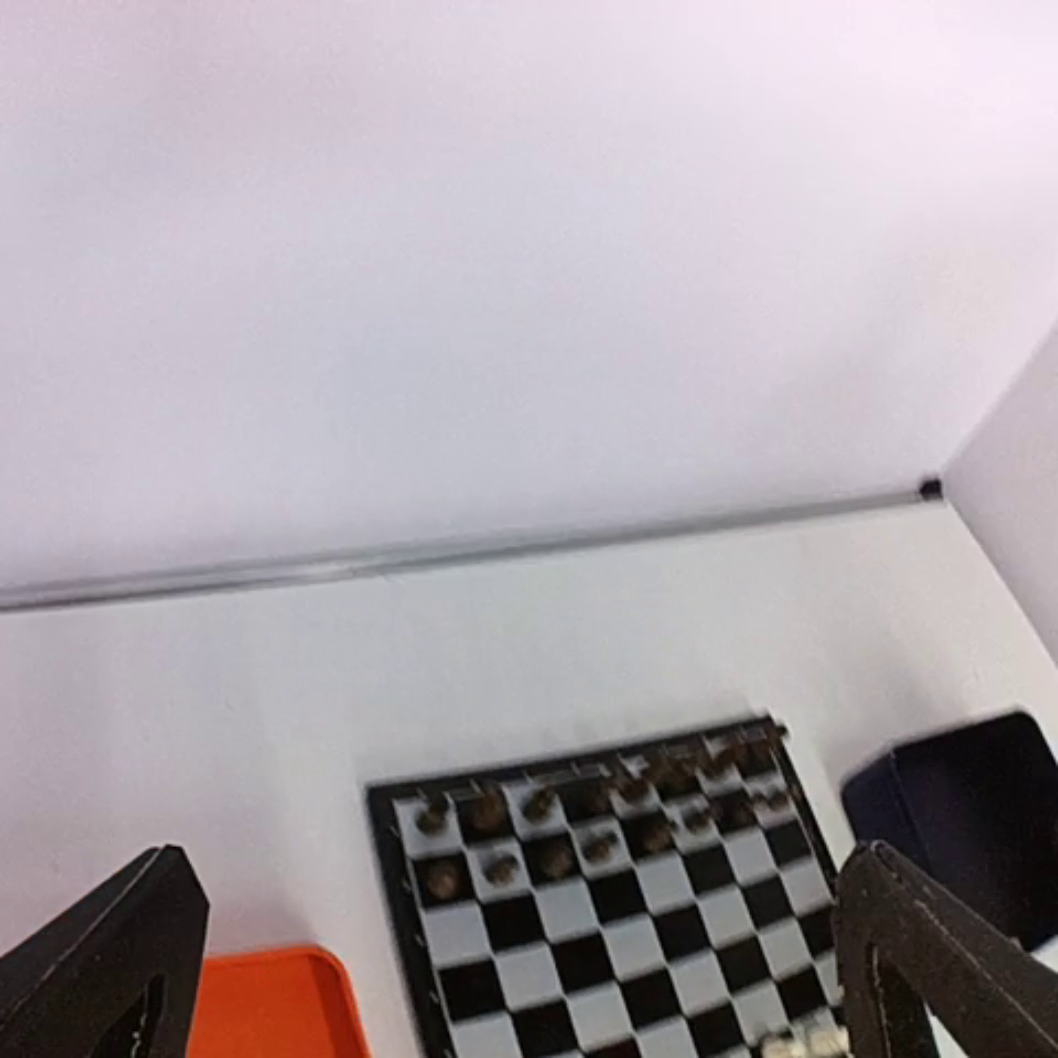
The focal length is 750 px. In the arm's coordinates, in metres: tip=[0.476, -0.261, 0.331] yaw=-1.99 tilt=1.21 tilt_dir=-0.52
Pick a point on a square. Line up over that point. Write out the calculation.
Square: at (585, 964)
Spot straight below the gripper: (351, 1026)
Gap right in the picture ≈ 0.124 m
Gap up in the picture ≈ 0.042 m
Picture right, in the arm's axes = (cos(yaw), sin(yaw)) = (cos(-1.99), sin(-1.99)) = (-0.407, -0.913)
Picture up, in the arm's axes = (-sin(yaw), cos(yaw)) = (0.913, -0.407)
Move = gap right · picture right + gap up · picture up = 0.124 · (-0.407, -0.913) + 0.042 · (0.913, -0.407) = (-0.012, -0.130) m
Goal = tip + move = (0.476, -0.261) + (-0.012, -0.130) = (0.464, -0.391) m
Distance to move = √((-0.012)² + (-0.130)²) = 0.131 m
Lined up already (within 0.02 m)? 0.131 ≥ 0.02, so no
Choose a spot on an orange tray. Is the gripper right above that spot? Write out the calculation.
Orange tray: at (270, 1003)
Spot straight below the gripper: (351, 1026)
Gap right in the picture ≈ -0.041 m
Gap up in the picture ≈ 0.007 m
Picture right, in the arm's axes = (cos(yaw), sin(yaw)) = (cos(-1.99), sin(-1.99)) = (-0.407, -0.913)
Picture up, in the arm's axes = (-sin(yaw), cos(yaw)) = (0.913, -0.407)
Move = gap right · picture right + gap up · picture up = -0.041 · (-0.407, -0.913) + 0.007 · (0.913, -0.407) = (0.023, 0.035) m
Goal = tip + move = (0.476, -0.261) + (0.023, 0.035) = (0.499, -0.226) m
Distance to move = √(0.023² + 0.035²) = 0.042 m
Lined up (within 0.02 m)? 0.042 ≥ 0.02, so no
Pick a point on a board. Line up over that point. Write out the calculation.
Board: at (686, 948)
Spot straight below the gripper: (351, 1026)
Gap right in the picture ≈ 0.185 m
Gap up in the picture ≈ 0.051 m
Picture right, in the arm's axes = (cos(yaw), sin(yaw)) = (cos(-1.99), sin(-1.99)) = (-0.407, -0.913)
Picture up, in the arm's axes = (-sin(yaw), cos(yaw)) = (0.913, -0.407)
Move = gap right · picture right + gap up · picture up = 0.185 · (-0.407, -0.913) + 0.051 · (0.913, -0.407) = (-0.029, -0.190) m
Goal = tip + move = (0.476, -0.261) + (-0.029, -0.190) = (0.447, -0.451) m
Distance to move = √((-0.029)² + (-0.190)²) = 0.192 m
Lined up already (within 0.02 m)? 0.192 ≥ 0.02, so no
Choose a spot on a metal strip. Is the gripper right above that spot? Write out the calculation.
Metal strip: at (333, 567)
Spot straight below the gripper: (351, 1026)
Gap right in the picture ≈ -0.045 m
Gap up in the picture ≈ 0.304 m
Picture right, in the arm's axes = (cos(yaw), sin(yaw)) = (cos(-1.99), sin(-1.99)) = (-0.407, -0.913)
Picture up, in the arm's axes = (-sin(yaw), cos(yaw)) = (0.913, -0.407)
Move = gap right · picture right + gap up · picture up = -0.045 · (-0.407, -0.913) + 0.304 · (0.913, -0.407) = (0.296, -0.083) m
Goal = tip + move = (0.476, -0.261) + (0.296, -0.083) = (0.772, -0.344) m
Distance to move = √(0.296² + (-0.083)²) = 0.307 m
Lined up (within 0.02 m)? 0.307 ≥ 0.02, so no
